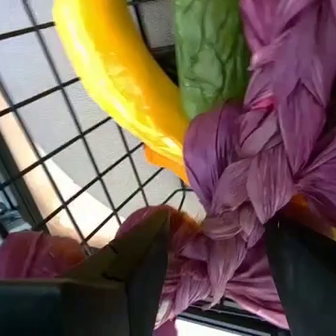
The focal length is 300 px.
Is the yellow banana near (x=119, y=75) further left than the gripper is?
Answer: Yes
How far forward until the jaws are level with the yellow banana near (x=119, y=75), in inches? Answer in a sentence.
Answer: The forward offset of the yellow banana near (x=119, y=75) from the gripper's fingertips along the approach axis is 2.7in.
